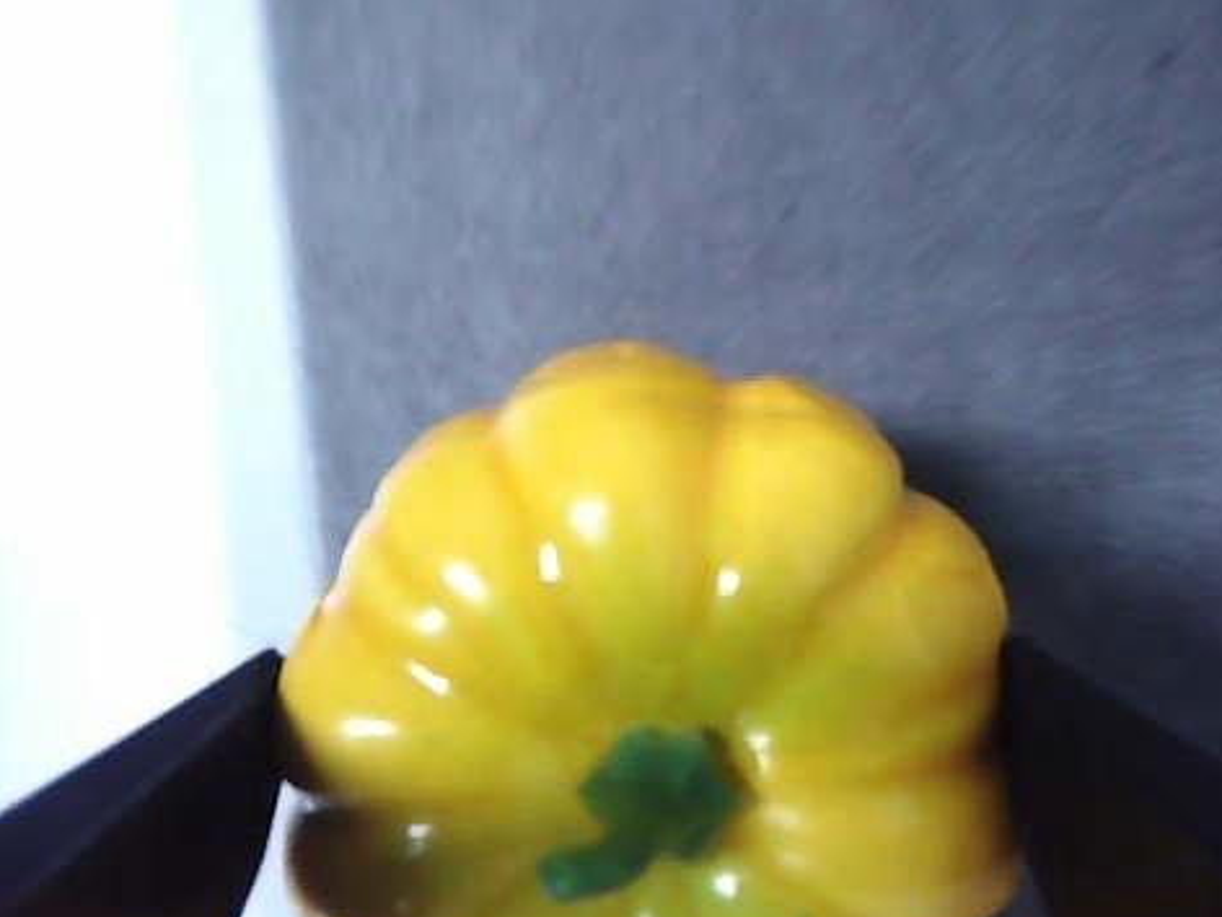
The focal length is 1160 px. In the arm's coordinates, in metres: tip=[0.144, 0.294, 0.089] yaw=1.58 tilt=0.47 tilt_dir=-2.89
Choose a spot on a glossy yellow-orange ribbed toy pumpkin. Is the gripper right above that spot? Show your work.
Glossy yellow-orange ribbed toy pumpkin: pixel (658, 783)
Spot straight below the gripper: (649, 685)
Error right in the picture ≈ 0.003 m
Error up in the picture ≈ -0.006 m
Picture right, in the arm's axes = (cos(yaw), sin(yaw)) = (cos(1.58), sin(1.58)) = (-0.009, 1.000)
Picture up, in the arm's axes = (-sin(yaw), cos(yaw)) = (-1.000, -0.009)
Move = error right * picture right + error up * picture up = 0.003 * (-0.009, 1.000) + (-0.006) * (-1.000, -0.009) = (0.006, 0.003) m
New position = tip + move = (0.144, 0.294) + (0.006, 0.003) = (0.150, 0.297) m
Distance to move = sqrt(0.006^2 + 0.003^2) = 0.007 m
Lined up (within 0.02 m)? 0.007 < 0.02, so yes
